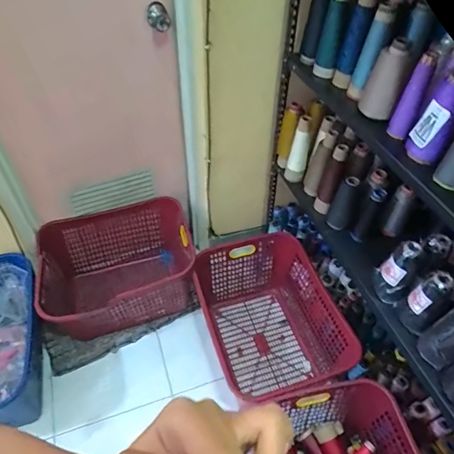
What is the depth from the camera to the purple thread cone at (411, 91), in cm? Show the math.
Edge pixels: (433, 53), (393, 138)
Physical size parallel to the image plane ≈ 19.8 cm
Apparent size = √((433 − 393)² + (138 − 53)²) = 94 px
Focal length ≈ 380 px
Depth = focal length × physical size ÷ apparent size = 380 × 19.8 ÷ 94 = 80.0 cm
